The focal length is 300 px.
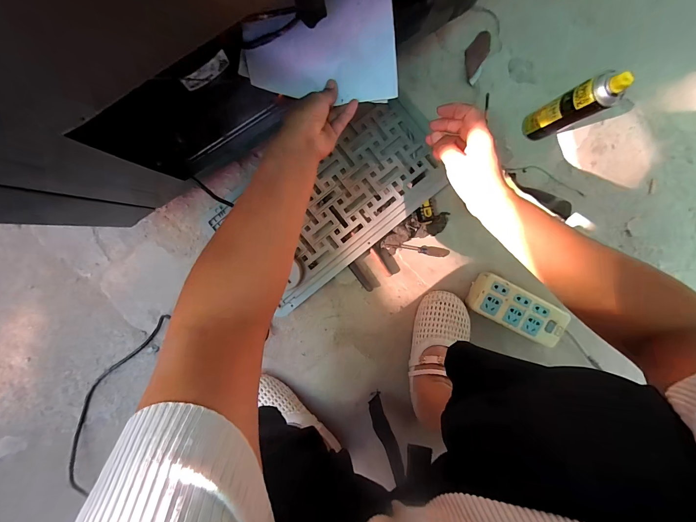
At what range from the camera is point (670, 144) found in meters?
0.603

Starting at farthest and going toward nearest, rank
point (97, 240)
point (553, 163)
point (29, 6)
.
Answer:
1. point (553, 163)
2. point (97, 240)
3. point (29, 6)

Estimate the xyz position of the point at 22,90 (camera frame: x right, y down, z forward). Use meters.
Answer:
(-0.378, -0.198, 0.346)

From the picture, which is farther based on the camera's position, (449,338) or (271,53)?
(449,338)

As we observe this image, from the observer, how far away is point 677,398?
187 mm

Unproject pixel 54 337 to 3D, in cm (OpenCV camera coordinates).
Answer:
(-53.0, 13.9, 54.0)

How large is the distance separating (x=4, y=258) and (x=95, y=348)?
0.716ft

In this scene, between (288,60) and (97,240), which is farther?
(97,240)

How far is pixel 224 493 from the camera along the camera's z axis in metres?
0.155

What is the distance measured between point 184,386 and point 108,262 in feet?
1.581

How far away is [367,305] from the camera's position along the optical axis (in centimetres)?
58.2

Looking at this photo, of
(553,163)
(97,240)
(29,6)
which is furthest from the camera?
(553,163)

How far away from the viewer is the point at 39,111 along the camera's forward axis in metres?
0.367

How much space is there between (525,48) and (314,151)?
1.675ft

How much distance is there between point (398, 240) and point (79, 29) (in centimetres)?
56.1

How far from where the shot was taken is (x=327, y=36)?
1.244 feet

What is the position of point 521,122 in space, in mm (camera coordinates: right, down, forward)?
(325, -259, 559)

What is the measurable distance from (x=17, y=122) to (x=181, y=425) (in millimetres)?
424

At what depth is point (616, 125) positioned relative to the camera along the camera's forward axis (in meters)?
0.584

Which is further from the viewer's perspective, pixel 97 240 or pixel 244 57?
pixel 97 240

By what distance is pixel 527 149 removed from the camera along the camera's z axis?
56.4 cm

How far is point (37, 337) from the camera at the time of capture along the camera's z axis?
536 millimetres

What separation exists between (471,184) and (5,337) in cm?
79.0
